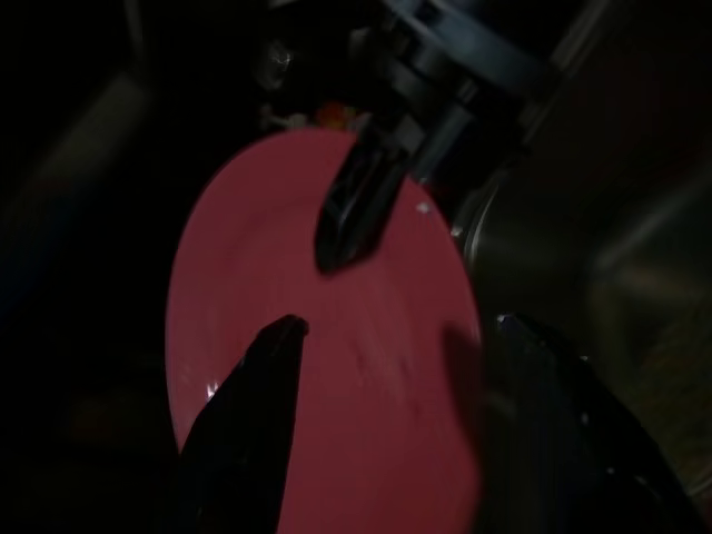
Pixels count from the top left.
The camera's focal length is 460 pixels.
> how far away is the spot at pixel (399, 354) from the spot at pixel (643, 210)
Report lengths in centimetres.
45.5
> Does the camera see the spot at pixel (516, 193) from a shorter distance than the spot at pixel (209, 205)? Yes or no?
No.
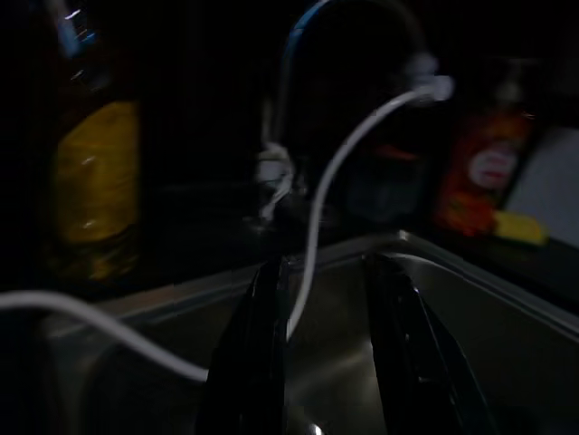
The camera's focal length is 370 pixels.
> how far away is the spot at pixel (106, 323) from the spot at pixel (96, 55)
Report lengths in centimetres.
22.7
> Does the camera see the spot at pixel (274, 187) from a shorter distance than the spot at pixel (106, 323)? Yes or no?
No.
